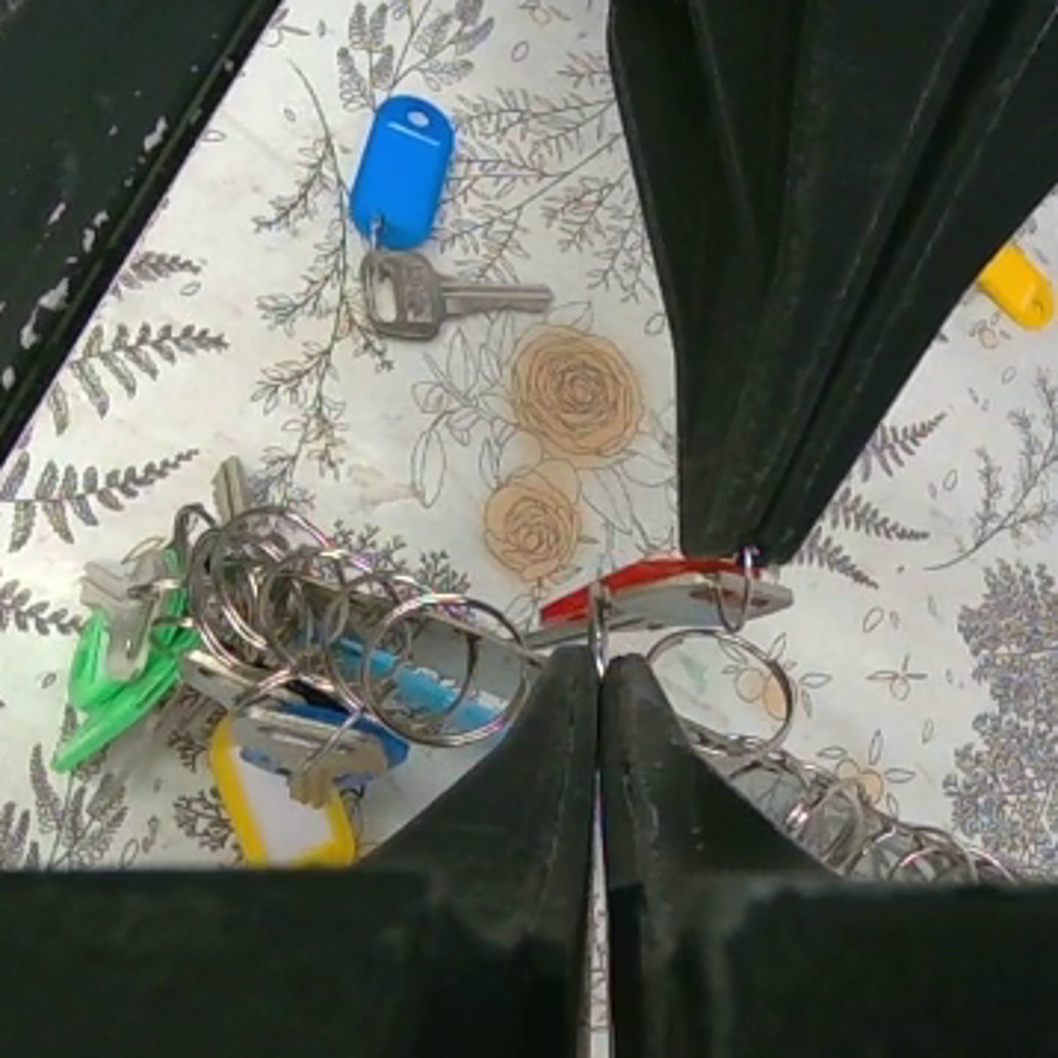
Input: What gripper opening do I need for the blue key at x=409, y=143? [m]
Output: 0.02 m
